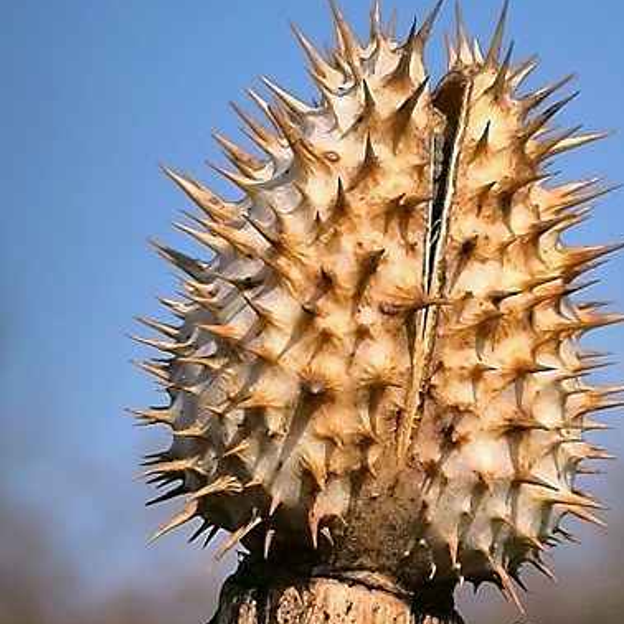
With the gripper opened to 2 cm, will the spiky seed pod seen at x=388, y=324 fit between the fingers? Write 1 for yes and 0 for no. 0
